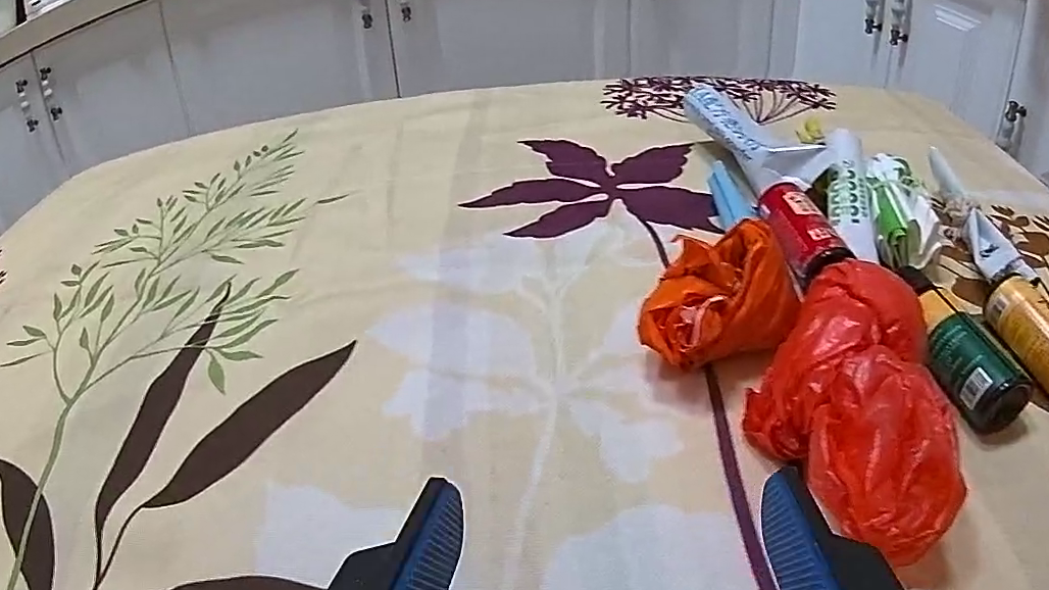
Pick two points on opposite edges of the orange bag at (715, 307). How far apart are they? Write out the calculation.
Physical size ≈ 3.8 cm
Edges: (697, 238), (729, 356)
Apparent size = sqrt((729 - 697)^2 + (356 - 238)^2) = 122 px
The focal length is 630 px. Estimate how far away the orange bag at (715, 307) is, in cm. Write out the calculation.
Distance from the camera = focal length * physical size / apparent size = 630 * 3.8 / 122 = 19.6 cm
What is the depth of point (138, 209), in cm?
31.9
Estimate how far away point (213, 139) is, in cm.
40.8
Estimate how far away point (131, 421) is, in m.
0.179
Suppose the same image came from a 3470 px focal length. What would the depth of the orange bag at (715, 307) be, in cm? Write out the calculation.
Distance from the camera = focal length * physical size / apparent size = 3470 * 3.8 / 122 = 108.1 cm
